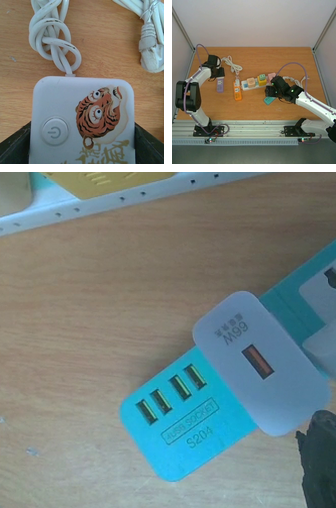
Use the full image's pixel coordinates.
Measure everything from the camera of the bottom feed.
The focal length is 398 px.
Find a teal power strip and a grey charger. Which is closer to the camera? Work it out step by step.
Teal power strip: pixel (189, 420), depth ≈ 19.6 cm
Grey charger: pixel (259, 365), depth ≈ 14.2 cm
Comparison: 14.2 < 19.6
Closer: grey charger
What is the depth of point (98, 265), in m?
0.250
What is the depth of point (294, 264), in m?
0.217
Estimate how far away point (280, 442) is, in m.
0.211
